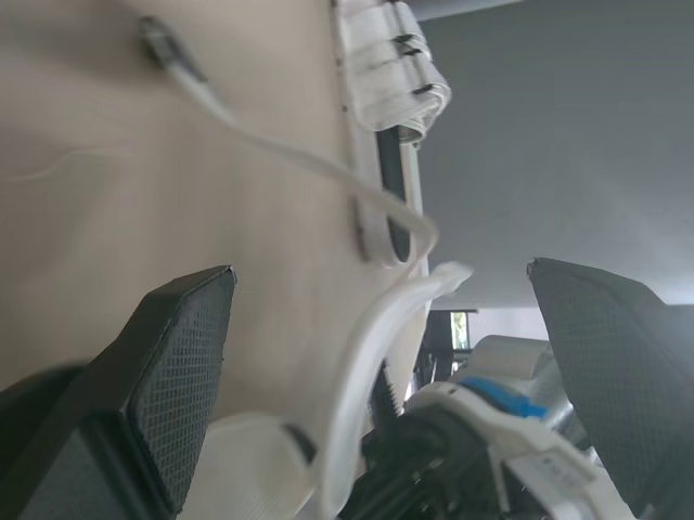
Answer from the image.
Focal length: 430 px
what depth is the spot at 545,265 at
9.6 cm
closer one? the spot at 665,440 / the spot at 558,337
The spot at 665,440
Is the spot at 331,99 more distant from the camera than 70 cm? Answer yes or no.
No
